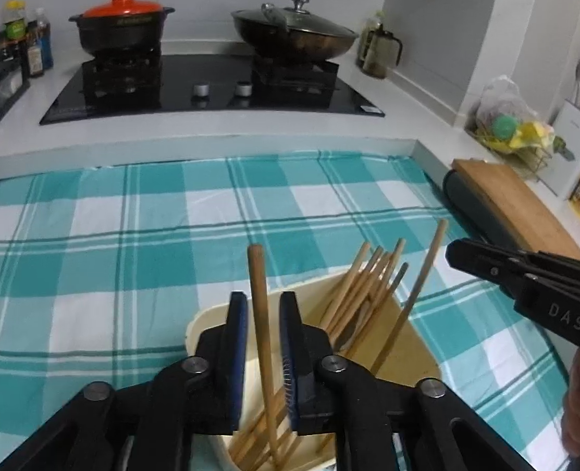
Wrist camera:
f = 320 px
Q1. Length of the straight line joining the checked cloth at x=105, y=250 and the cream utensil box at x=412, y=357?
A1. around 362 millimetres

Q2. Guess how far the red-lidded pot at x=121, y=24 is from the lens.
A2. around 476 millimetres

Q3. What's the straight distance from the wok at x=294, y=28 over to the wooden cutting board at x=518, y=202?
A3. around 565 millimetres

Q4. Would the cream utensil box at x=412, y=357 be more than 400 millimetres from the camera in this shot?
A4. no

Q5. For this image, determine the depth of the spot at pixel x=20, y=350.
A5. around 238 millimetres

